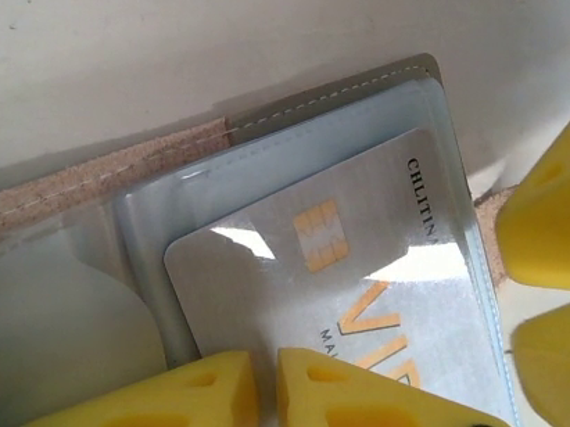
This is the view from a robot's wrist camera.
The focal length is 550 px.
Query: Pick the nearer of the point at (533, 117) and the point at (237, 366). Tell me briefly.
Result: The point at (237, 366) sits closer.
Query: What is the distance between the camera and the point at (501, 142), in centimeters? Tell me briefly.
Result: Somewhere near 13.9 centimeters.
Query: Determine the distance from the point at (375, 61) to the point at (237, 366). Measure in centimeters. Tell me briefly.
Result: My estimate is 6.6 centimeters.
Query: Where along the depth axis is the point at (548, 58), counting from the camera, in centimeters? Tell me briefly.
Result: Roughly 15.2 centimeters from the viewpoint.
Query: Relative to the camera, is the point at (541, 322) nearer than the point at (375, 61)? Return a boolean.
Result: true
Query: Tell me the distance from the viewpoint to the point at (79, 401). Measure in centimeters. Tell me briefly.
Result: It's 7.8 centimeters away.
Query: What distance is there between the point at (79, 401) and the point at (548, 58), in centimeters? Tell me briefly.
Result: Around 14.4 centimeters.
